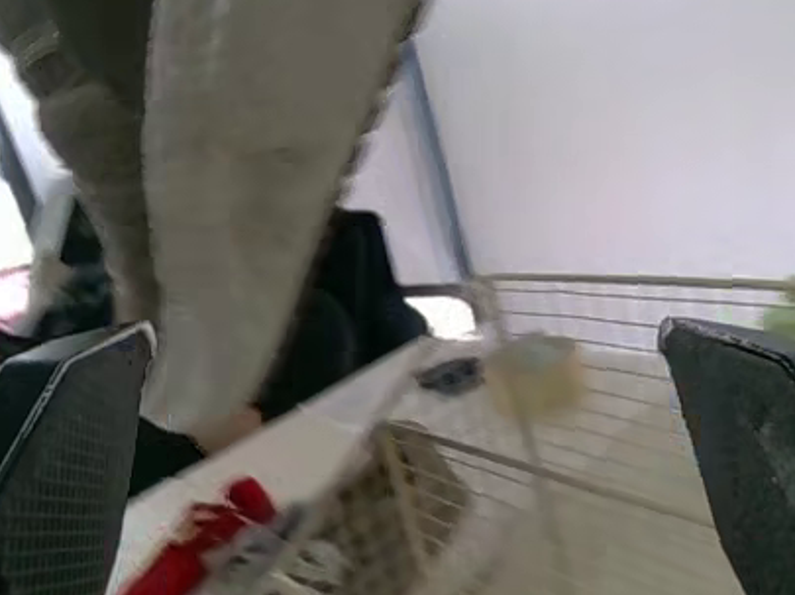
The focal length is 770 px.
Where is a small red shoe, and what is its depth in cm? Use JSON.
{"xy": [179, 570], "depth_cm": 54.8}
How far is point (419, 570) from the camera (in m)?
0.460
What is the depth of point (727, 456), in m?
0.087
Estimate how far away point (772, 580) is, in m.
0.078
